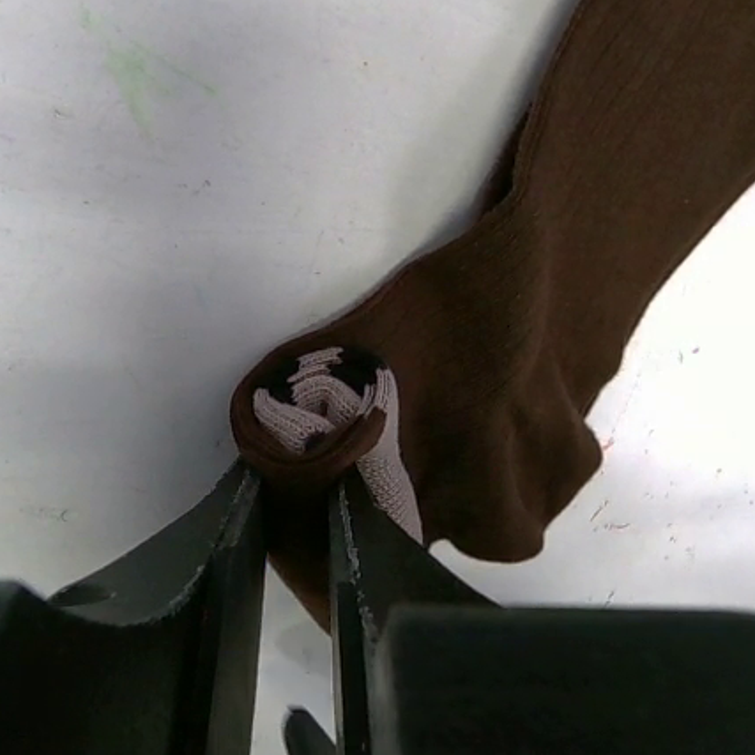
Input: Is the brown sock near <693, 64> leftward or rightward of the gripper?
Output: right
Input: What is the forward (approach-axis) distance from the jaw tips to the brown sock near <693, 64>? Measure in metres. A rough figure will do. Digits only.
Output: 0.08
